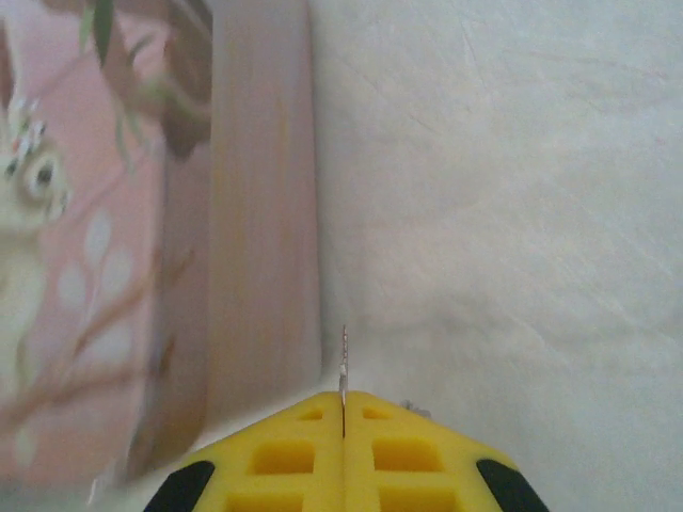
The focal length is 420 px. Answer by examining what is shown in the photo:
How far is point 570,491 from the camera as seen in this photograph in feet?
0.438

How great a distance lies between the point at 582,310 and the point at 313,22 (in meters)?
0.157

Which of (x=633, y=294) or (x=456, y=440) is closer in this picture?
(x=456, y=440)

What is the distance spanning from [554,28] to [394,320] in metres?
0.125

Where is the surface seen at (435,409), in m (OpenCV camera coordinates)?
(0.035, 0.054, 0.148)

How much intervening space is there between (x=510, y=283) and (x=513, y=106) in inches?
2.60

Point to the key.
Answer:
(343, 363)

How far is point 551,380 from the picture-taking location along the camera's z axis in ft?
0.458

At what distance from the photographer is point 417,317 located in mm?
154

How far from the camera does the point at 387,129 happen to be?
0.166m

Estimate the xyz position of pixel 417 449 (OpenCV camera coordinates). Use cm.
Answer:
(1.4, 3.3, 7.2)

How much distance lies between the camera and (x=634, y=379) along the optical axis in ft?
0.438

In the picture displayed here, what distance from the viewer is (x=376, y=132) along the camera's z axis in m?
0.167

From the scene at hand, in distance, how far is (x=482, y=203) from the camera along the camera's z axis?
15.3 cm

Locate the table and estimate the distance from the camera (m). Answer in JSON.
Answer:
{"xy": [513, 212], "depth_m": 0.150}

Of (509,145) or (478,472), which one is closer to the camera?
(478,472)

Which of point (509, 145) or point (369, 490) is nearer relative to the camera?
point (369, 490)

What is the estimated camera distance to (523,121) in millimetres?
154

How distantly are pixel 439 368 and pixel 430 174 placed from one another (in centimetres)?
7.2
